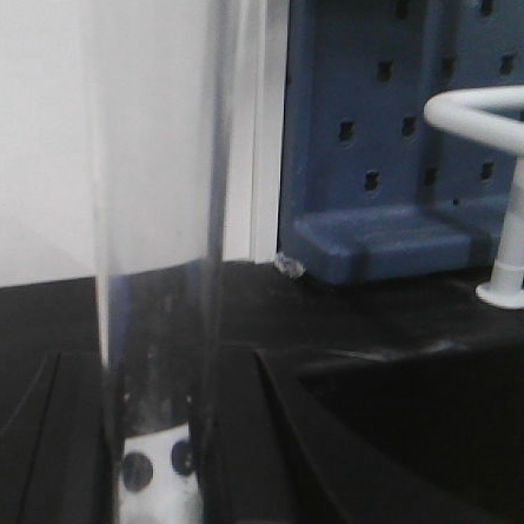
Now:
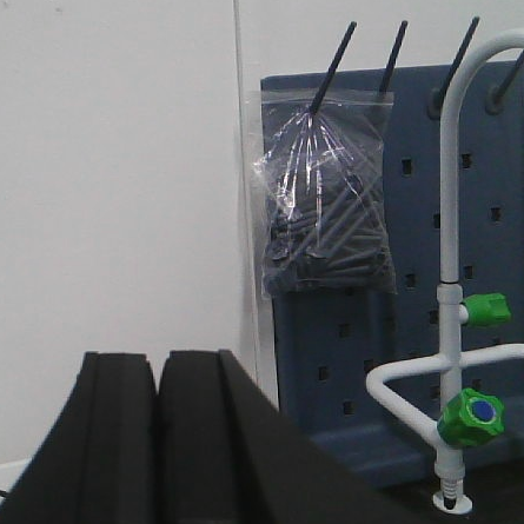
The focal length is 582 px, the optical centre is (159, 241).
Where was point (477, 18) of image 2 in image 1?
out of view
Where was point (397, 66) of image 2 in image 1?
out of view
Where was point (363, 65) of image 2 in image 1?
out of view
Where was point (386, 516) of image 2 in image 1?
on the gripper
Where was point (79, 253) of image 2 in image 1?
out of view
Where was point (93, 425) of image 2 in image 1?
on the gripper
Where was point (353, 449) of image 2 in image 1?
[374, 229]
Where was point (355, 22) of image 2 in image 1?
out of view
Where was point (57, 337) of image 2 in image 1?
out of view
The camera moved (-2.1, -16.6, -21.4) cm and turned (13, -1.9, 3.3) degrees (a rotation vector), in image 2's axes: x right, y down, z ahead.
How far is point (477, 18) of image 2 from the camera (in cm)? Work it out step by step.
In image 1: out of view, so can't triangulate
Depth ≈ 78.1 cm
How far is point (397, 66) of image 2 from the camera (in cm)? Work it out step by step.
In image 1: out of view, so can't triangulate
Depth ≈ 77.7 cm
